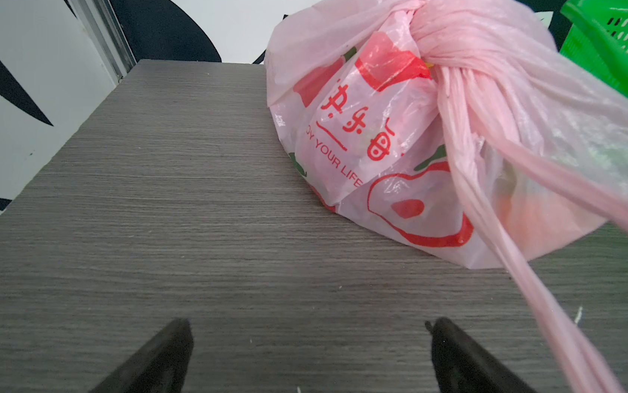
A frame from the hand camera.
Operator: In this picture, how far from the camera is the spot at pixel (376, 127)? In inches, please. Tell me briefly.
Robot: The depth is 5.6 inches.
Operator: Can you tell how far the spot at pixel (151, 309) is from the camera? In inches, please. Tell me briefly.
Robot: Its depth is about 6.2 inches.
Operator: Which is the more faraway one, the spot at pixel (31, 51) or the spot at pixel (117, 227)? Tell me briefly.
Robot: I'd go with the spot at pixel (31, 51).
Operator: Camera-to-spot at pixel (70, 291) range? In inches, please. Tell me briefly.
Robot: It's roughly 6.3 inches from the lens.
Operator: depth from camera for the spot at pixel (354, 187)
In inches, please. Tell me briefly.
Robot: About 6.2 inches.
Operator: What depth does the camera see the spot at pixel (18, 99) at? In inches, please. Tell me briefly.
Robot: About 10.3 inches.
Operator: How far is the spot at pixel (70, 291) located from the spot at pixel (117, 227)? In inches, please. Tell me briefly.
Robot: approx 1.9 inches
